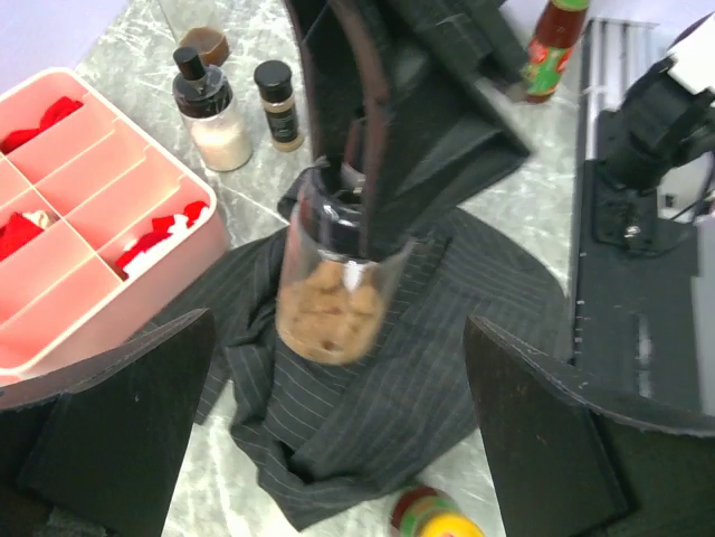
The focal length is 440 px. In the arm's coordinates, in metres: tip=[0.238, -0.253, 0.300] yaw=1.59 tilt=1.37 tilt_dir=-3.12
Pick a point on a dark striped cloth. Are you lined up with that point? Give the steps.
Dark striped cloth: at (336, 436)
Going straight down, the gripper lands at: (360, 427)
Error right in the picture ~ -0.019 m
Error up in the picture ~ -0.008 m
Picture right, in the arm's axes = (cos(yaw), sin(yaw)) = (cos(1.59), sin(1.59)) = (-0.019, 1.000)
Picture up, in the arm's axes = (-sin(yaw), cos(yaw)) = (-1.000, -0.019)
Move = error right * picture right + error up * picture up = -0.019 * (-0.019, 1.000) + (-0.008) * (-1.000, -0.019) = (0.008, -0.019) m
Goal = tip + move = (0.238, -0.253) + (0.008, -0.019) = (0.246, -0.272) m
Distance to move = sqrt(0.008**2 + (-0.019)**2) = 0.021 m
Lined up (within 0.02 m)? 0.021 >= 0.02, so no
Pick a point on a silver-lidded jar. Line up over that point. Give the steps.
Silver-lidded jar: at (336, 293)
Going straight down, the gripper lands at: (360, 427)
Error right in the picture ~ -0.006 m
Error up in the picture ~ 0.038 m
Picture right, in the arm's axes = (cos(yaw), sin(yaw)) = (cos(1.59), sin(1.59)) = (-0.019, 1.000)
Picture up, in the arm's axes = (-sin(yaw), cos(yaw)) = (-1.000, -0.019)
Move = error right * picture right + error up * picture up = -0.006 * (-0.019, 1.000) + 0.038 * (-1.000, -0.019) = (-0.038, -0.007) m
Goal = tip + move = (0.238, -0.253) + (-0.038, -0.007) = (0.200, -0.260) m
Distance to move = sqrt((-0.038)**2 + (-0.007)**2) = 0.039 m
Lined up before the move (within 0.02 m)? 0.039 >= 0.02, so no
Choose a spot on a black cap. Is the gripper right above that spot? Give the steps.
Black cap: at (272, 75)
Going straight down, the gripper lands at: (360, 427)
Error right in the picture ~ -0.094 m
Error up in the picture ~ 0.345 m
Picture right, in the arm's axes = (cos(yaw), sin(yaw)) = (cos(1.59), sin(1.59)) = (-0.019, 1.000)
Picture up, in the arm's axes = (-sin(yaw), cos(yaw)) = (-1.000, -0.019)
Move = error right * picture right + error up * picture up = -0.094 * (-0.019, 1.000) + 0.345 * (-1.000, -0.019) = (-0.343, -0.101) m
Goal = tip + move = (0.238, -0.253) + (-0.343, -0.101) = (-0.105, -0.354) m
Distance to move = sqrt((-0.343)**2 + (-0.101)**2) = 0.358 m
Lined up (within 0.02 m)? 0.358 >= 0.02, so no
